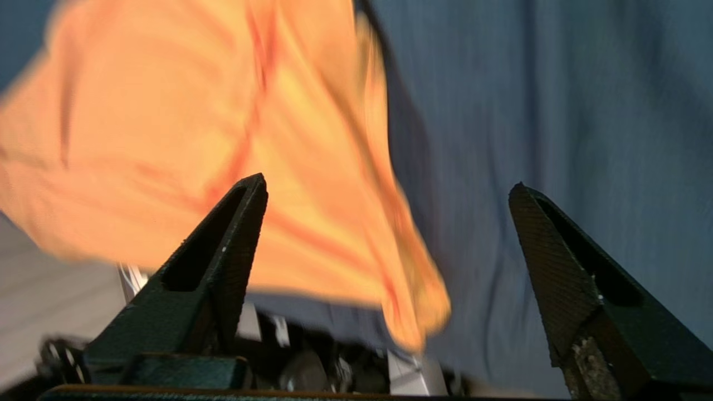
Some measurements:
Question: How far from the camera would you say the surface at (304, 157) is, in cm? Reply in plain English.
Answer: The surface at (304, 157) lies at roughly 23.7 cm from the camera.

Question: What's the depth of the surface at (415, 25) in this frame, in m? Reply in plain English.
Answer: The camera is separated from the surface at (415, 25) by 0.196 m.

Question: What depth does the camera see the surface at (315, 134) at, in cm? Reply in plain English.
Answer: In camera coordinates, the surface at (315, 134) has a depth of 22.8 cm.

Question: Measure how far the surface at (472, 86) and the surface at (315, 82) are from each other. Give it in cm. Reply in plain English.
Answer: The surface at (472, 86) and the surface at (315, 82) sit about 9.3 cm from each other.

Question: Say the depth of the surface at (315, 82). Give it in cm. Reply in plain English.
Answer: The surface at (315, 82) is at a depth of 22.1 cm.

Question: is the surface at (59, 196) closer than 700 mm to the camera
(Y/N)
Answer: Y

